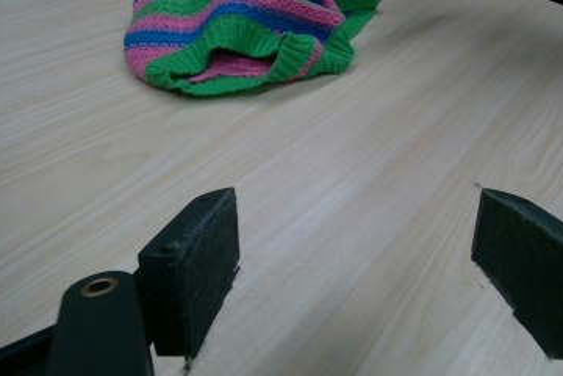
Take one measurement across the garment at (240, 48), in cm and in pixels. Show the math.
Physical span: about 15.8 cm
Edges: (124, 48), (352, 48)
Apparent span = 352 - 124 = 228 px
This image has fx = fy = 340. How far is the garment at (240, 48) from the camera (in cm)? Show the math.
Depth = focal length * physical span / apparent span = 340 * 15.8 / 228 = 23.6 cm
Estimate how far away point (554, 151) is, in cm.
22.1
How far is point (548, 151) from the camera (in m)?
0.220
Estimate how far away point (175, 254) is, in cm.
6.4
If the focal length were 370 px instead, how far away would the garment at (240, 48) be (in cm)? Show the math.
Depth = focal length * physical span / apparent span = 370 * 15.8 / 228 = 25.6 cm
